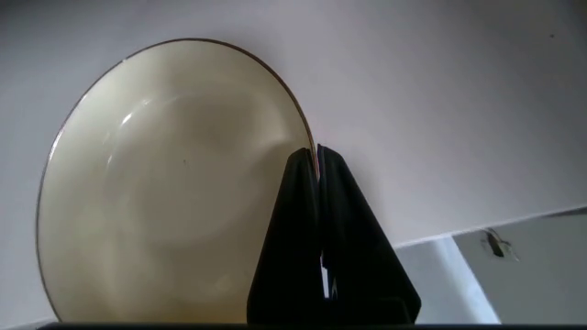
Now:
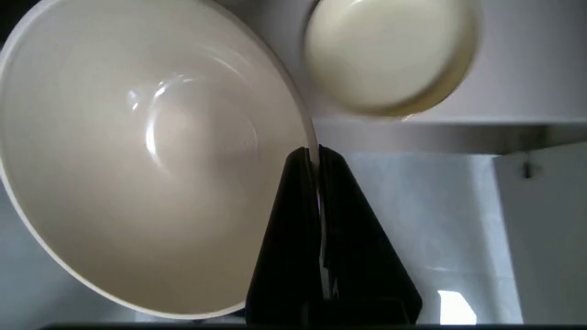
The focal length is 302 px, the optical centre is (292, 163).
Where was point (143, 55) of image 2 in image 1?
out of view
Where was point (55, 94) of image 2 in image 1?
out of view
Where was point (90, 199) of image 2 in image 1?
out of view
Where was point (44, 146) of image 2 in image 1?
out of view
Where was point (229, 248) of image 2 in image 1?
out of view
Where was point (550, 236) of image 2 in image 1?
out of view
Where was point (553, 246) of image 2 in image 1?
out of view
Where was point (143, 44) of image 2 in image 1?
out of view
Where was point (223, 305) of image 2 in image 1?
out of view
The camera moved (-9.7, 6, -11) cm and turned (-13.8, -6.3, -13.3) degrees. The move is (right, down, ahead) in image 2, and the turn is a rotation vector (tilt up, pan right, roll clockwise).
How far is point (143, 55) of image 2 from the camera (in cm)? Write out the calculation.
Same point in image 1: out of view, so can't triangulate
Depth by eye ≈ 15.8 cm
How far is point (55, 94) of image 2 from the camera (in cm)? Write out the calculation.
Same point in image 1: out of view, so can't triangulate
Depth by eye ≈ 15.3 cm
